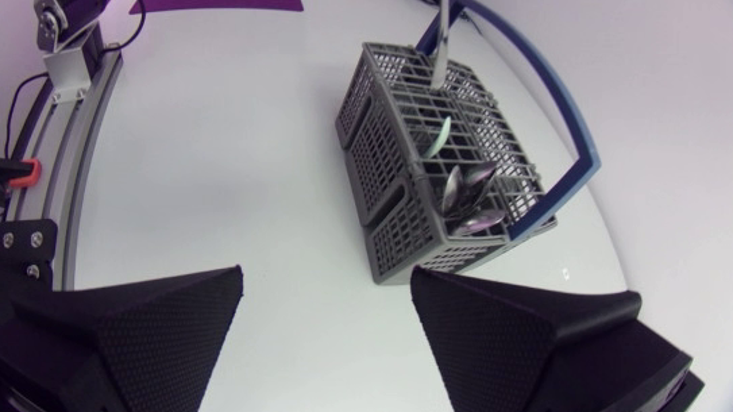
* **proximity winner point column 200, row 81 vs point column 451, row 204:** point column 451, row 204
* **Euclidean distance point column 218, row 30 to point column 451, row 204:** 45.4 cm
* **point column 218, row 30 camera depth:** 39.7 cm
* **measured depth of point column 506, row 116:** 56.4 cm
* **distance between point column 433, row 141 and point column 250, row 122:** 21.5 cm
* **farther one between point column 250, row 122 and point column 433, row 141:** point column 250, row 122
